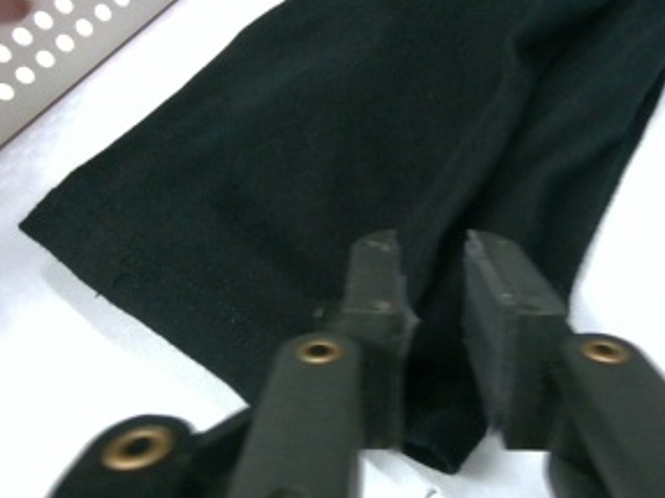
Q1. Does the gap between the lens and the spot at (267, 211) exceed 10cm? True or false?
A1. True.

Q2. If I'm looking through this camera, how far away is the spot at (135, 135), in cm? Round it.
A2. The spot at (135, 135) sits about 23cm away.

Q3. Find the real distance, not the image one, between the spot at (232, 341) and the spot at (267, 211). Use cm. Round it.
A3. Roughly 5cm.

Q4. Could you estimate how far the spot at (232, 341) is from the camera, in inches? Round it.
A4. 7in or so.

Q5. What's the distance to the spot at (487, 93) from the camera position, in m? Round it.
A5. 0.18m from the camera.

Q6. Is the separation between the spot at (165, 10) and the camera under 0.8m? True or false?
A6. True.

